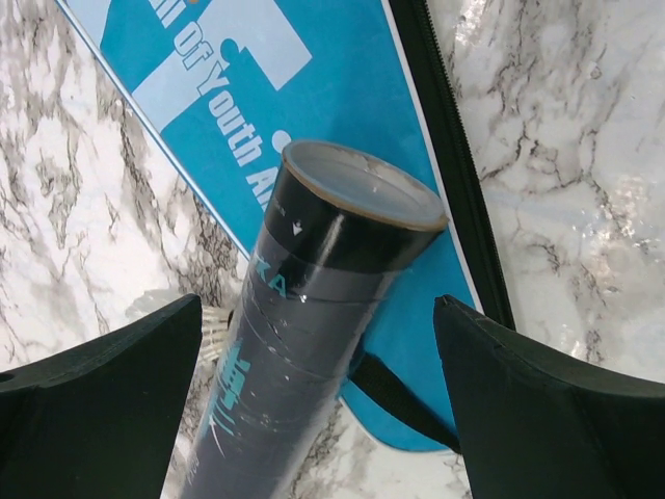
need to line the fingers up with the black shuttlecock tube, which way, left or right?
(A) left
(B) right
Answer: B
Based on this wrist cam shot, is the bag at (224, 78) left of where the TCP is now?
(A) Yes
(B) No
Answer: A
Forward gap along the approach axis between gripper tips and the black shuttlecock tube?
(A) 0.5 inches
(B) 1.1 inches
Answer: A
Measured only along the gripper's pointing direction, how far away from the fingertips is the bag at (224, 78)?
(A) 5.0 inches
(B) 2.7 inches
Answer: A
